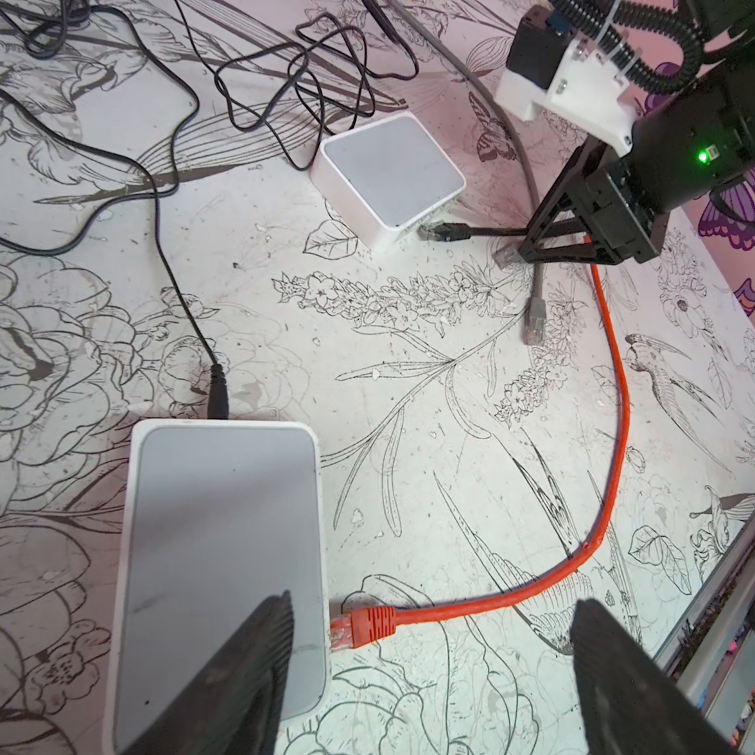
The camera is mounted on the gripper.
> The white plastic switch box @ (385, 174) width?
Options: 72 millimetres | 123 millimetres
72 millimetres
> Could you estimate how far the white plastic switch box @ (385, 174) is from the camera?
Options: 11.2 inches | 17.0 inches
11.2 inches
